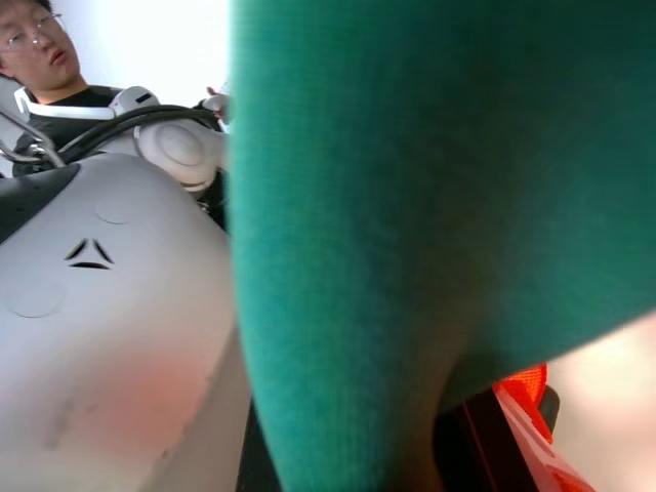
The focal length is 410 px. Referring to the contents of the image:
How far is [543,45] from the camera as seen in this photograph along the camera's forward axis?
0.176ft

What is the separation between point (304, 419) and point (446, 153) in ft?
0.138

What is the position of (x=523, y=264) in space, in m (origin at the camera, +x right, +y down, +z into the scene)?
(0.032, 0.003, 0.064)

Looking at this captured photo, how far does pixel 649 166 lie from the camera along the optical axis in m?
0.061

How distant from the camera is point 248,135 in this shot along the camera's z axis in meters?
0.057

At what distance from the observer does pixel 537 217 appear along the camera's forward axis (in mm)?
61

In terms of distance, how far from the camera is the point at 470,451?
0.060 m

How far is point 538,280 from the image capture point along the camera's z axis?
65 millimetres

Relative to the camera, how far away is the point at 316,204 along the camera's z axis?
0.185 feet

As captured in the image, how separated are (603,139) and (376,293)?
0.041 metres

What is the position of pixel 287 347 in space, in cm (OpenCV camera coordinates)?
(-0.5, 1.4, 5.6)

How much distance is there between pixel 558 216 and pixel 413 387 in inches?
1.36

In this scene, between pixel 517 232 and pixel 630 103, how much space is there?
0.024 metres

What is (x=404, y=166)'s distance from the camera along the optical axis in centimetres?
5.6

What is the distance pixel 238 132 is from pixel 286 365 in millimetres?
33

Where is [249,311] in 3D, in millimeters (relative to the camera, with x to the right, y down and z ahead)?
(-11, 10, 60)

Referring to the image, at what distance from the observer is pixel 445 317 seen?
2.41 inches

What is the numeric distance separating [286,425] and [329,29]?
5.4 centimetres
